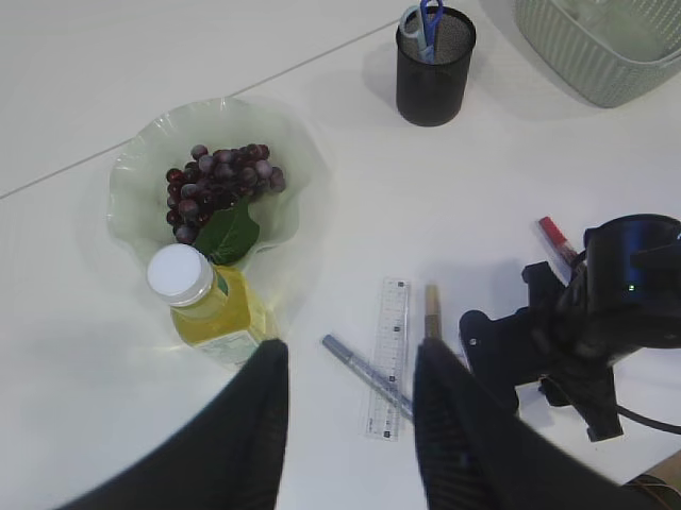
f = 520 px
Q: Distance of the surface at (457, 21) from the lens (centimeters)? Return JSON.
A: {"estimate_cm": 56.5}
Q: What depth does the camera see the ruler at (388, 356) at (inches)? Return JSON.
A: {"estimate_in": 20.3}
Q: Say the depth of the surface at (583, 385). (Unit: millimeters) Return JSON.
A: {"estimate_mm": 373}
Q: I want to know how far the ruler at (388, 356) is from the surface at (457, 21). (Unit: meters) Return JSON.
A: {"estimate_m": 0.361}
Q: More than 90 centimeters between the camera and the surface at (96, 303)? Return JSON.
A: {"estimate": false}
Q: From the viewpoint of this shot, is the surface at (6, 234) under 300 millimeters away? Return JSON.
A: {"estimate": false}
